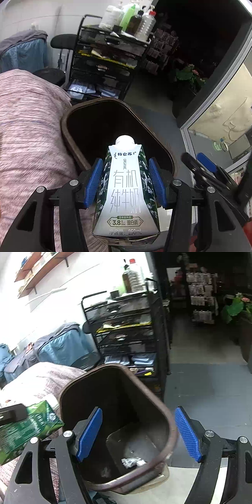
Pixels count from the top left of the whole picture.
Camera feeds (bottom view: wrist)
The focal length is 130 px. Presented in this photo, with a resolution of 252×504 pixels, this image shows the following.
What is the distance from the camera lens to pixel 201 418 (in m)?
0.77

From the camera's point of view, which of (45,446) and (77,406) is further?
(77,406)

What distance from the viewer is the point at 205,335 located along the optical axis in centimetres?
172.7

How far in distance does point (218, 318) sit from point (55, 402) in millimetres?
2876

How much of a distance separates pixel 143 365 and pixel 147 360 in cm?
3.7

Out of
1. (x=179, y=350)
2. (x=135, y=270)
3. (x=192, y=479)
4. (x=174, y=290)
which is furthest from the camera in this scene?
(x=174, y=290)

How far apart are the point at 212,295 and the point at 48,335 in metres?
2.68

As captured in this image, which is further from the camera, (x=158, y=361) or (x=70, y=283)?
(x=70, y=283)

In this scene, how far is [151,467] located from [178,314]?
325.5cm

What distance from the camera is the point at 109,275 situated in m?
0.78

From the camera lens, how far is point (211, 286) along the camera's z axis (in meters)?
1.49

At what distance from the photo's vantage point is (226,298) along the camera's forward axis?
1635 mm

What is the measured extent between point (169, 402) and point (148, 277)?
90.4 cm

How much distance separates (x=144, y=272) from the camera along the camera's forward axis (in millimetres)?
444

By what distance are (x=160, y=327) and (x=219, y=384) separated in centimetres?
80.3

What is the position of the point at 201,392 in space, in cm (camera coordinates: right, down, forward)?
(64.5, 12.3, 94.7)

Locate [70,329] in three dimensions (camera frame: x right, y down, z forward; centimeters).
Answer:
(-50.6, -42.2, 100.0)

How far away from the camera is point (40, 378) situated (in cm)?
31.8

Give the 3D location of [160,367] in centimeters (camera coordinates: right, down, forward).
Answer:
(18.9, -5.7, 68.0)

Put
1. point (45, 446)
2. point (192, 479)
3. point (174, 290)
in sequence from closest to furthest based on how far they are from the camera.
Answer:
point (45, 446), point (192, 479), point (174, 290)

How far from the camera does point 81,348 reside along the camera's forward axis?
112.7 centimetres

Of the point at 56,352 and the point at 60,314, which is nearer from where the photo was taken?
the point at 56,352

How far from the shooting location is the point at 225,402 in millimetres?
778
